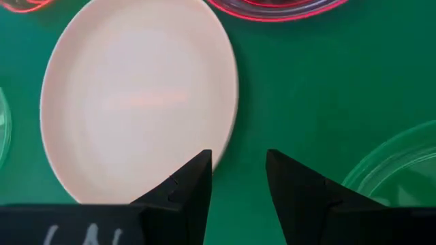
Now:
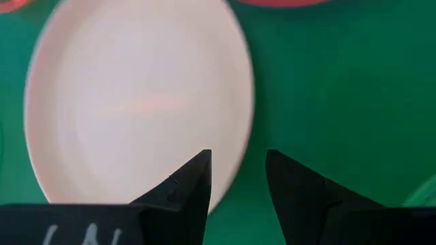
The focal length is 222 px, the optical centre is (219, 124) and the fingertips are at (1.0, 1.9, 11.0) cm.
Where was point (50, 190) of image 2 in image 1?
[68, 184]
